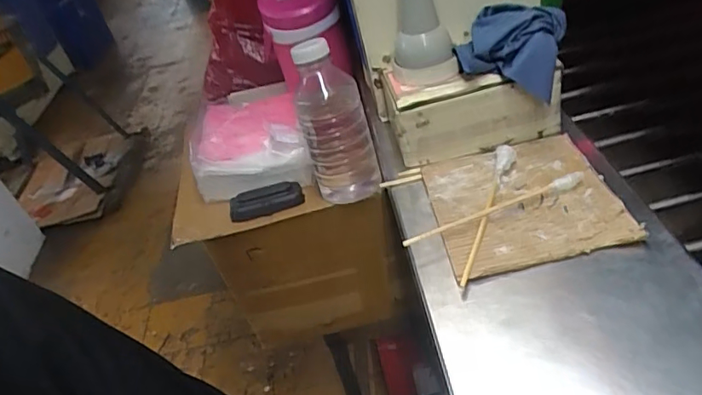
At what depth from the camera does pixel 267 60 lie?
38.46 inches

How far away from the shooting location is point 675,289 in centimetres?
44.7

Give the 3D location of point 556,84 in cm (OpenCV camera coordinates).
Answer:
(23.6, -12.9, 60.9)

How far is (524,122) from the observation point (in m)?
0.631

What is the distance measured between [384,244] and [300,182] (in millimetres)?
165

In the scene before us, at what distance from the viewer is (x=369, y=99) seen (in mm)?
792

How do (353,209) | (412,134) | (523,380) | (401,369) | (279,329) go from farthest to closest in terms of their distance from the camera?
(401,369) → (279,329) → (353,209) → (412,134) → (523,380)

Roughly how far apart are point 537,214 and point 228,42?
73.4cm

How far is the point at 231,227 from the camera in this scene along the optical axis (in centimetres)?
76.8

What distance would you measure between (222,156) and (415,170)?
1.125ft

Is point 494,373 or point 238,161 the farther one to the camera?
point 238,161

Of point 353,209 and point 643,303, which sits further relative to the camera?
point 353,209

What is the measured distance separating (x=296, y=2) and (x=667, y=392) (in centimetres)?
63.3

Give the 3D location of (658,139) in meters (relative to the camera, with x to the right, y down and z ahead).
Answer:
(0.388, -0.074, 0.672)

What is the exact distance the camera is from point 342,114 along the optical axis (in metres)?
0.728

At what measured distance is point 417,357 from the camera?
1106 millimetres

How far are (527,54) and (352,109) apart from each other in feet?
0.807

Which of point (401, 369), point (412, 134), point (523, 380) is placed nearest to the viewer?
point (523, 380)

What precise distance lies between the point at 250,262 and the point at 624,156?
54.7cm

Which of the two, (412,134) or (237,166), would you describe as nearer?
(412,134)

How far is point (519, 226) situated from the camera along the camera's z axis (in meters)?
0.528

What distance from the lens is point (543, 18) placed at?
588 mm

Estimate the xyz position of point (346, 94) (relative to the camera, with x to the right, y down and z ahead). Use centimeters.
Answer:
(-0.6, -14.2, 73.5)
